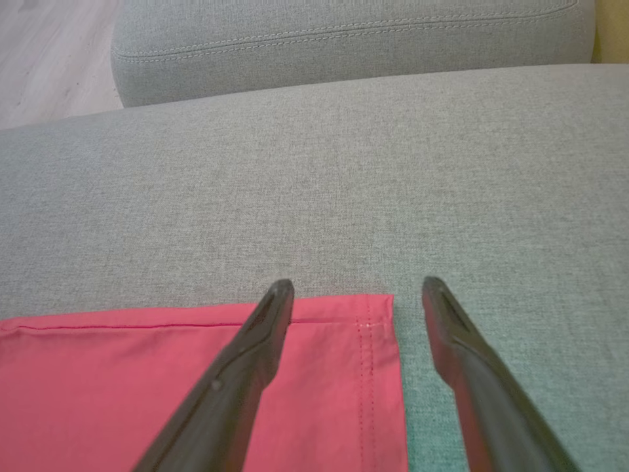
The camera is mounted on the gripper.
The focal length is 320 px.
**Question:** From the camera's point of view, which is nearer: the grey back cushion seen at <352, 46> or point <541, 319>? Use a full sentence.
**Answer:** The grey back cushion seen at <352, 46> and point <541, 319> differ in depth, and the closer of them is point <541, 319>.

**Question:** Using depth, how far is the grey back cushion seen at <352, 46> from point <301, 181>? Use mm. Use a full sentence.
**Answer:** The real-world distance between the grey back cushion seen at <352, 46> and point <301, 181> is approximately 214 mm.

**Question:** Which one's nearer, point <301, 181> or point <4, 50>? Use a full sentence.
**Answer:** Depth-wise, of point <301, 181> and point <4, 50>, the nearer is point <301, 181>.

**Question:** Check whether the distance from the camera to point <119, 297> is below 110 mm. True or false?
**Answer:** false

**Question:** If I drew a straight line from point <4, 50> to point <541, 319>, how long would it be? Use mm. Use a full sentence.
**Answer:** Measured in 3D, the distance from point <4, 50> to point <541, 319> is 1726 mm.

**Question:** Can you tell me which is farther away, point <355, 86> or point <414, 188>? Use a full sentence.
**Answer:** Depth comparison of point <355, 86> and point <414, 188>: the farther is point <355, 86>.

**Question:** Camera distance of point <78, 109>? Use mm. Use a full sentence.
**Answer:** Along the camera's viewing axis, point <78, 109> is 942 mm out.

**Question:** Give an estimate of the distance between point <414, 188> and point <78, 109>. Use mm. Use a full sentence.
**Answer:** The direct distance between point <414, 188> and point <78, 109> works out to 1072 mm.

